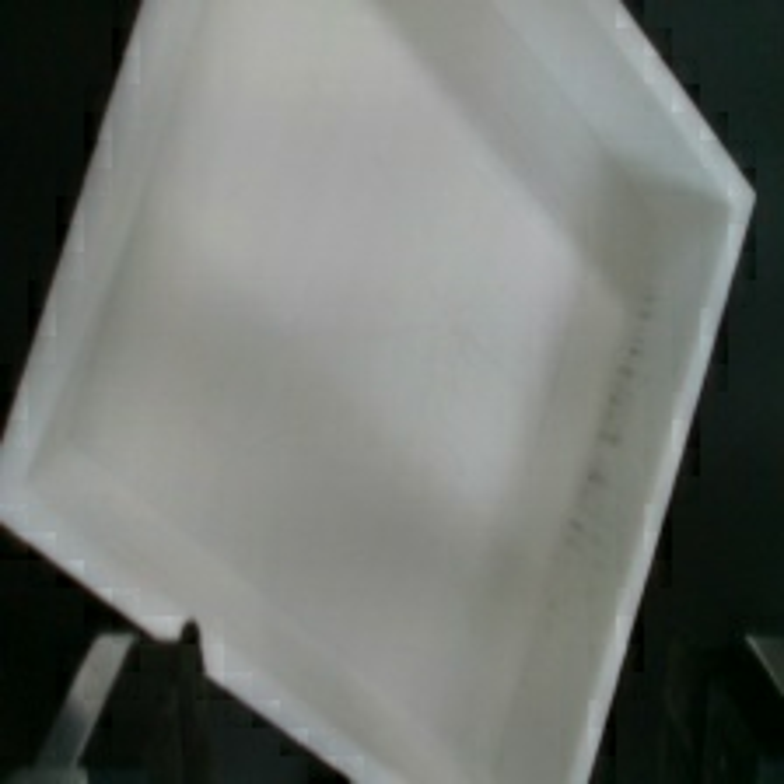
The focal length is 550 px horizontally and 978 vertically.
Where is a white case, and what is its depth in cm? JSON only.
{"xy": [386, 351], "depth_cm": 12.7}
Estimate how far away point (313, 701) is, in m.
0.107
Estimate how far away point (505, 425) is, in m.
0.135
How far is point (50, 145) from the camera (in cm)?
11.1
